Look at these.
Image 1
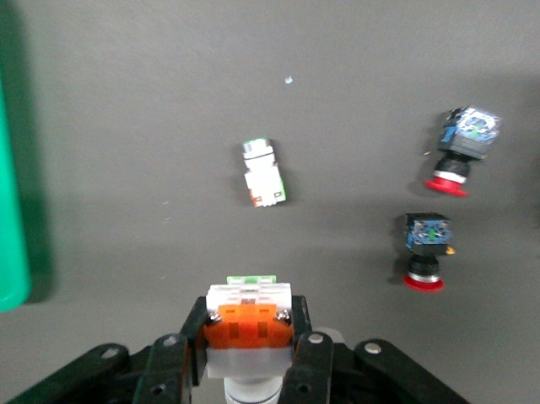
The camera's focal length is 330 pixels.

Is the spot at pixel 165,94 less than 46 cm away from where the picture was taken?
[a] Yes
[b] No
a
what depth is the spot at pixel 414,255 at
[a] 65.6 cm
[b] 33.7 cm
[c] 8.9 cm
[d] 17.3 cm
b
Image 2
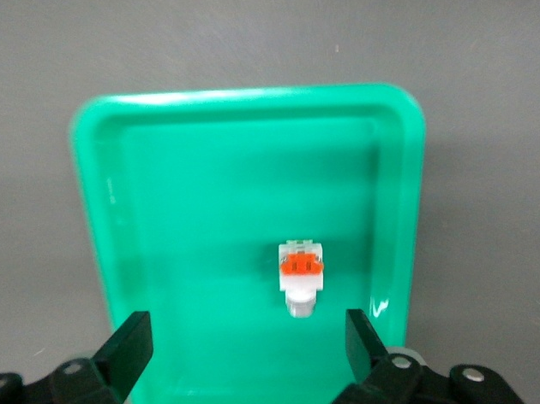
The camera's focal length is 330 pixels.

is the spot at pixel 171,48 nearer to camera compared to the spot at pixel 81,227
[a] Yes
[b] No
a
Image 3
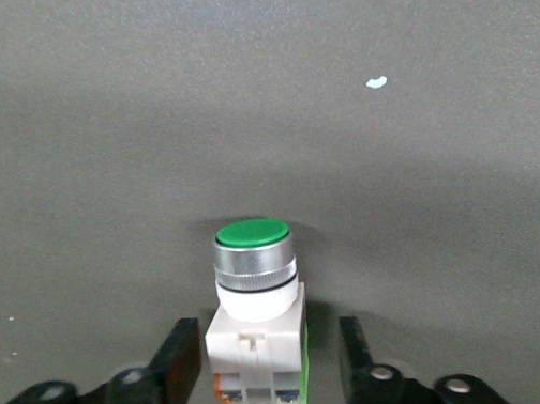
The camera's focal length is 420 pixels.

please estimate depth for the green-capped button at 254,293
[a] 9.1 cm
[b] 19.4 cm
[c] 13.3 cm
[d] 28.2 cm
c
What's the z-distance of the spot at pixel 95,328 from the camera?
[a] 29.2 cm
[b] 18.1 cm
b
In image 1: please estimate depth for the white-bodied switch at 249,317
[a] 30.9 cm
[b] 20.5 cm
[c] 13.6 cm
c
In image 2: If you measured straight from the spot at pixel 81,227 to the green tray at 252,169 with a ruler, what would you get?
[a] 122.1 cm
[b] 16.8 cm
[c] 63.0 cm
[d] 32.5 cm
b
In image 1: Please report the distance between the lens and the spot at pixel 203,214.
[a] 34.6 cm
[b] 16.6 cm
a
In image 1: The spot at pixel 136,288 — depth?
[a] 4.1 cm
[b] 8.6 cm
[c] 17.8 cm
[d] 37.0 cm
d
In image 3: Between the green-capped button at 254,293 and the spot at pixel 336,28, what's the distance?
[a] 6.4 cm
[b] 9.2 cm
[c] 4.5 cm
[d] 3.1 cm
b
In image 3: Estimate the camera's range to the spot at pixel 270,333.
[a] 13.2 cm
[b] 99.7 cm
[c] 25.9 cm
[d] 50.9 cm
a
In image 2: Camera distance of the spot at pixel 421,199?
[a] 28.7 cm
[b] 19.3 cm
a
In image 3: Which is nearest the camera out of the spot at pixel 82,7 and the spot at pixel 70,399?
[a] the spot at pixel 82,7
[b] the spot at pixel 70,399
b
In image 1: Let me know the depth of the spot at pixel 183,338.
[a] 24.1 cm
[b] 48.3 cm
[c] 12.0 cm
c
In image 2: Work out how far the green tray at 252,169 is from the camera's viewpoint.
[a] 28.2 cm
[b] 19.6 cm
a
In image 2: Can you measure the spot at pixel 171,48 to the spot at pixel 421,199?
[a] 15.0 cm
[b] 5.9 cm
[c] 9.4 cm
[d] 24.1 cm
d
